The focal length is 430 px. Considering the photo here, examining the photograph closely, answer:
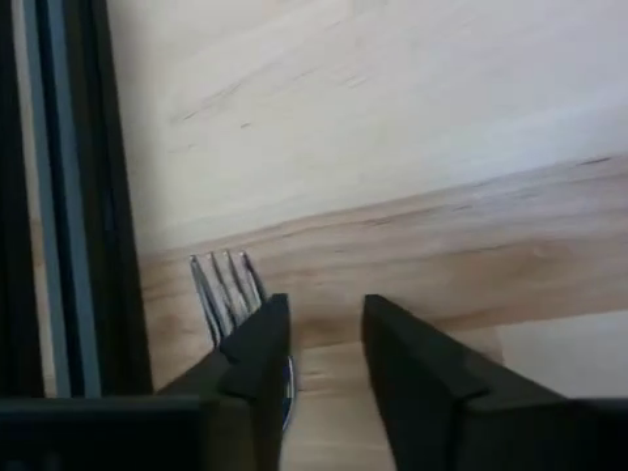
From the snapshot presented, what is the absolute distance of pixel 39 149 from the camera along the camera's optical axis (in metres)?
0.136

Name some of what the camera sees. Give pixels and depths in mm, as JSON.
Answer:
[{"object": "black frame rail", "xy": [60, 196], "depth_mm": 132}, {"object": "pale silver fork", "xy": [230, 295], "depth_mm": 126}]

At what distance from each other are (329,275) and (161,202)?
0.209 feet

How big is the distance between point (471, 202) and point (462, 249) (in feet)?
0.037

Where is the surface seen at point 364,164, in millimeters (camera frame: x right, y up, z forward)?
(13, 19, 114)

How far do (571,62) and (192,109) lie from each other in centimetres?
10.4

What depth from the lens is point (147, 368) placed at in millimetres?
133

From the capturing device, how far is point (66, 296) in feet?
0.418

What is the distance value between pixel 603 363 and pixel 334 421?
63 mm

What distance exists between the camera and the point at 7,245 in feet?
0.483

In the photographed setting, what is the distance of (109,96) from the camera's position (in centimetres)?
14.6

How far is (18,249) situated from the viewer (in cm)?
14.9

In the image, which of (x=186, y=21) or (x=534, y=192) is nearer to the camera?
(x=534, y=192)

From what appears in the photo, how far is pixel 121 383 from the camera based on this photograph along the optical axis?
12.5 cm

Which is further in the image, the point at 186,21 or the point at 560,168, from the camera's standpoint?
the point at 186,21

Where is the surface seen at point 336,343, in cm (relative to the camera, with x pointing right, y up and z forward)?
(0.6, -2.9, 11.3)

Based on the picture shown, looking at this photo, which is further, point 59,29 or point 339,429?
point 59,29

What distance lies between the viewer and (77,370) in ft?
0.406
